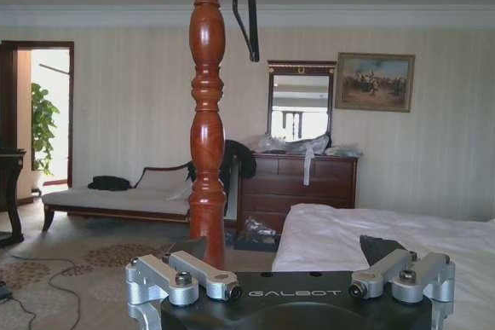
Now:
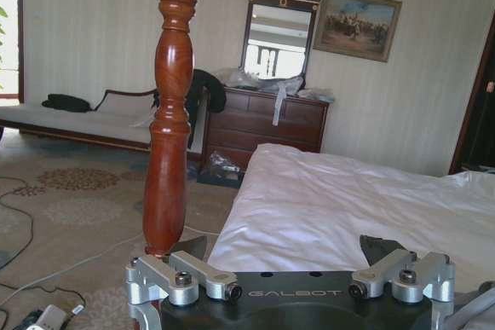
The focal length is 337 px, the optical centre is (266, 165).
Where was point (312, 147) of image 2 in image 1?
[346, 204]
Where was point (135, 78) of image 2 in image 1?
[170, 154]
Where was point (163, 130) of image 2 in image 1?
[200, 201]
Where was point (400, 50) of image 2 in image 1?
[421, 99]
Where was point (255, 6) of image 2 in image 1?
[275, 77]
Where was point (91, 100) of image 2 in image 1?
[131, 178]
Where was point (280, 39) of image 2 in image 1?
[303, 102]
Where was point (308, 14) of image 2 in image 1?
[326, 78]
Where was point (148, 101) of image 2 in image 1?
[183, 173]
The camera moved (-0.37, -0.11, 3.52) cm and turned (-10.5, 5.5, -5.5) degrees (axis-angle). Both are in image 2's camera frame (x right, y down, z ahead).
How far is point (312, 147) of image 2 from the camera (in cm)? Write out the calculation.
Same point in image 1: (346, 204)
Lens distortion: small
Corrected for the turn = (346, 204) rotated by (10.5, -5.5, 5.5) degrees = (311, 148)
Disparity in x = 311 − 312 = -1 px, too small to triangulate
Estimated depth ≈ 333.3 cm
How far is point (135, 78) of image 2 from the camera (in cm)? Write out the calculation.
Same point in image 1: (170, 154)
Lens distortion: small
Corrected for the turn = (170, 154) rotated by (10.5, -5.5, 5.5) degrees = (136, 78)
Disparity in x = 136 − 135 = 1 px, too small to triangulate
Estimated depth ≈ 370.4 cm
